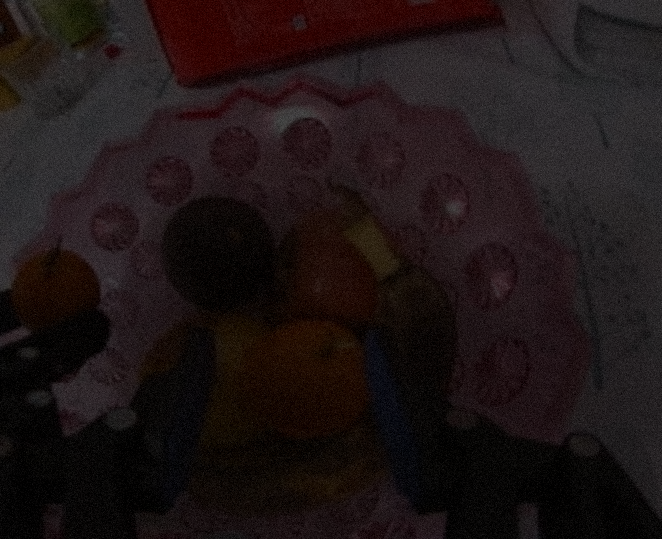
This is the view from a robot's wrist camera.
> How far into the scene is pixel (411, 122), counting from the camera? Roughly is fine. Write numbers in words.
Twenty centimetres.
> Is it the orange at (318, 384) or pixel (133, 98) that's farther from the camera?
Pixel (133, 98).
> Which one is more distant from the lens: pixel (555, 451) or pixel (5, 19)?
Pixel (5, 19).
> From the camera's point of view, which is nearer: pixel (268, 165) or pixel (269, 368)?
Pixel (269, 368).
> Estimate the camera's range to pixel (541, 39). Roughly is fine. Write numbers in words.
Thirty-one centimetres.
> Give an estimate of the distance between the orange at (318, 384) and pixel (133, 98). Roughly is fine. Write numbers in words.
Thirty-five centimetres.
